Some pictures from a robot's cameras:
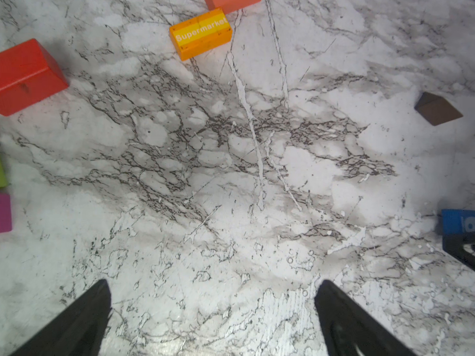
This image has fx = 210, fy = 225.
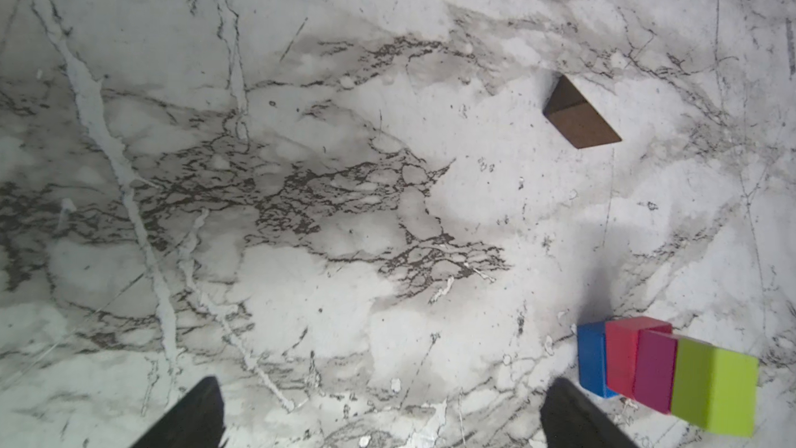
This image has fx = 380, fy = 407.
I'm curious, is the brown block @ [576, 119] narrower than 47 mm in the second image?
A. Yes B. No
A.
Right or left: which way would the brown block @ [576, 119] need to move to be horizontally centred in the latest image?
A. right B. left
B.
